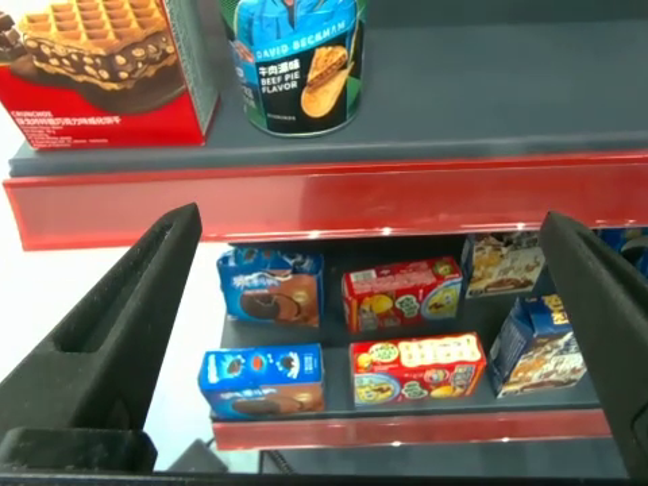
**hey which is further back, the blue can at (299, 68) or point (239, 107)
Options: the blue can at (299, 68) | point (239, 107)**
point (239, 107)

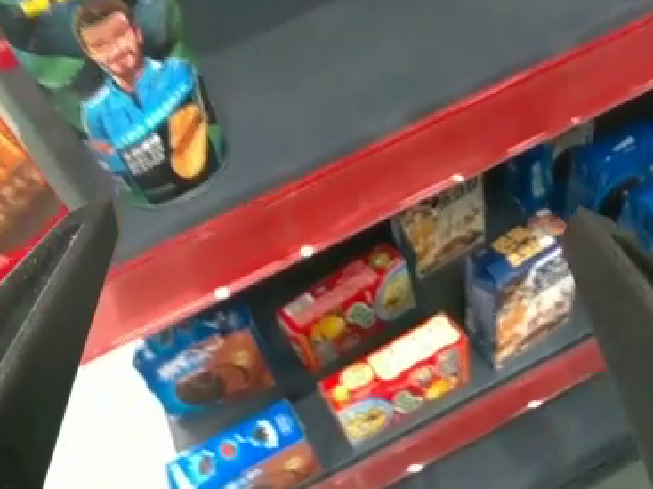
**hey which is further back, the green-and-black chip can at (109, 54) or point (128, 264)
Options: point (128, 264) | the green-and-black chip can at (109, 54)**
point (128, 264)

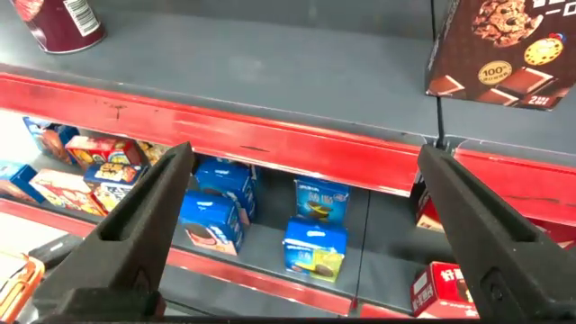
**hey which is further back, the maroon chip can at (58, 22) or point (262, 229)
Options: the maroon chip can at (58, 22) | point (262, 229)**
point (262, 229)

